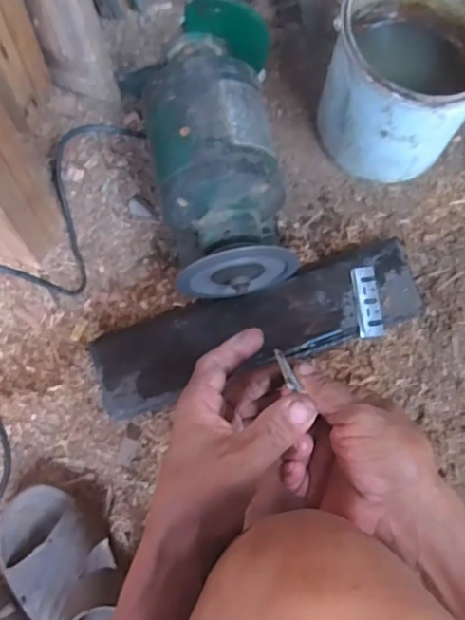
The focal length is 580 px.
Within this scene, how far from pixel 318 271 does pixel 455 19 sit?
332mm

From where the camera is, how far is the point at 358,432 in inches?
14.13

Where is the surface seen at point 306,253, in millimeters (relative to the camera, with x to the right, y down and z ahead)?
(89, -67, 697)

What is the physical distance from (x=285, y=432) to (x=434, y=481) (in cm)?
10.1

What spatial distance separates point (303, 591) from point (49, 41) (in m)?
0.709

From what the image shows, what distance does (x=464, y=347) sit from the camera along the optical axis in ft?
2.217

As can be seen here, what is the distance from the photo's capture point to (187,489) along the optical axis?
0.339m

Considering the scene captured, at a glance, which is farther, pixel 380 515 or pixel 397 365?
pixel 397 365

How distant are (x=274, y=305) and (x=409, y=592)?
0.457m

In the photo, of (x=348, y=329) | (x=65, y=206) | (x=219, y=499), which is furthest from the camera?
(x=65, y=206)

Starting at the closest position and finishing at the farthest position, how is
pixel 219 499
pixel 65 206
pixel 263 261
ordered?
pixel 219 499
pixel 263 261
pixel 65 206

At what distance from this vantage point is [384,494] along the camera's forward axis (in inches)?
13.84

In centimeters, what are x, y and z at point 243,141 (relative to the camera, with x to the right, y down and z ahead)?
(1.1, -15.9, 55.7)

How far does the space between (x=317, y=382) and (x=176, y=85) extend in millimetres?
338

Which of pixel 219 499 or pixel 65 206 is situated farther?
pixel 65 206

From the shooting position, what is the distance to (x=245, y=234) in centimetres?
57.1

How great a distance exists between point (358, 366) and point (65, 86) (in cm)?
52.5

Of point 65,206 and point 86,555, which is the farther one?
point 65,206

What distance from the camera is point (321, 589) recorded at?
22.5 cm

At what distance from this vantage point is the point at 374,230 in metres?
0.727

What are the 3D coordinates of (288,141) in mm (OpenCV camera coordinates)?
(73, -218, 760)

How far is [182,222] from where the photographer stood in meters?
0.587

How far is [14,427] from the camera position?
0.681 metres
